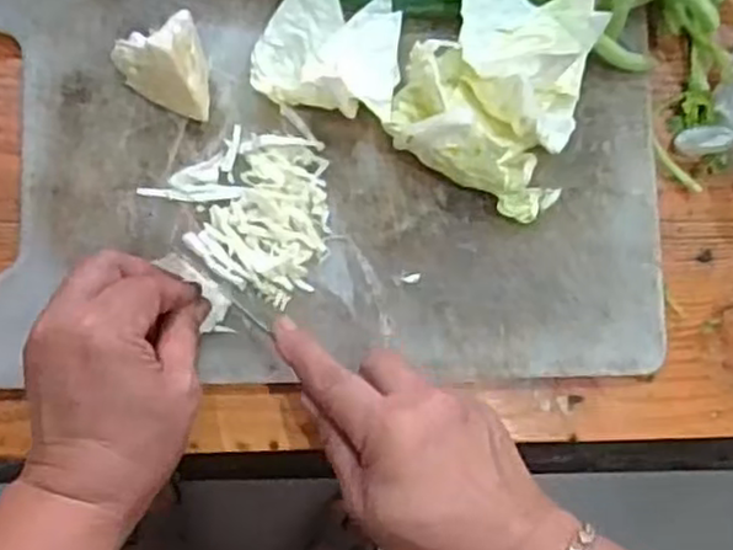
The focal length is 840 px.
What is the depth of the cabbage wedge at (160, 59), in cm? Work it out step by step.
Opposite edges: (184, 9), (184, 117)
True size ≈ 5.6 cm
Size in the image = 117 − 9 = 108 px
Depth = focal length × true size / size in the image = 840 × 5.6 / 108 = 43.6 cm
